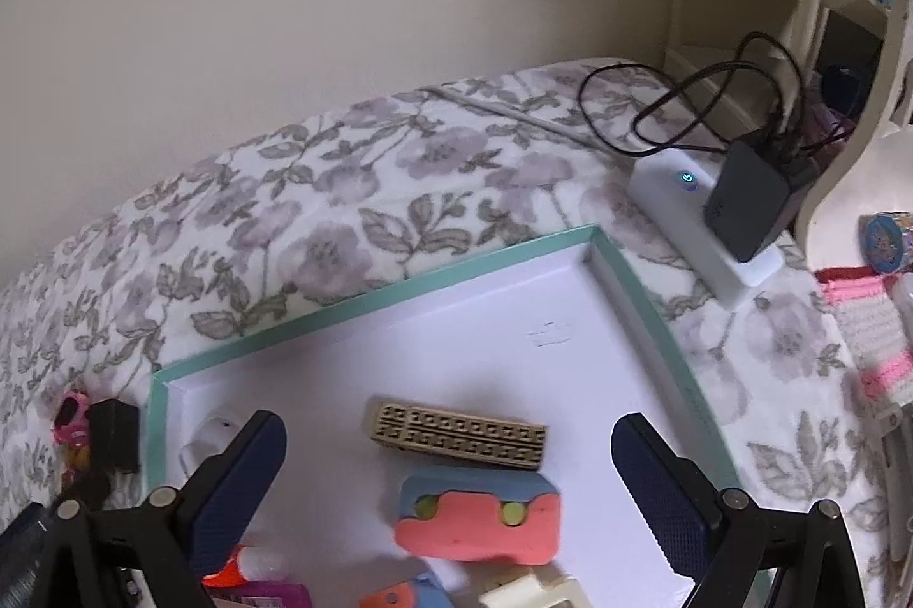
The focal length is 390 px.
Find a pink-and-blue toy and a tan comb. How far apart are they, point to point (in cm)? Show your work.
Pink-and-blue toy: pixel (480, 520), depth ≈ 14.2 cm
Tan comb: pixel (458, 440), depth ≈ 16.7 cm
Offset in the image plane ≈ 2.8 cm
Depth offset = 16.7 − 14.2 = 2.5 cm
Distance = √(offset in the image plane² + depth offset²) = √(2.8² + 2.5²) = 3.8 cm
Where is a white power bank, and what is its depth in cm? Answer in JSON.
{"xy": [687, 208], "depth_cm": 20.2}
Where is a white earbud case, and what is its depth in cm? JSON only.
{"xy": [209, 434], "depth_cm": 18.8}
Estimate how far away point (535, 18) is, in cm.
34.2
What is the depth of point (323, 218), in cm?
28.4
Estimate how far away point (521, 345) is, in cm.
20.4
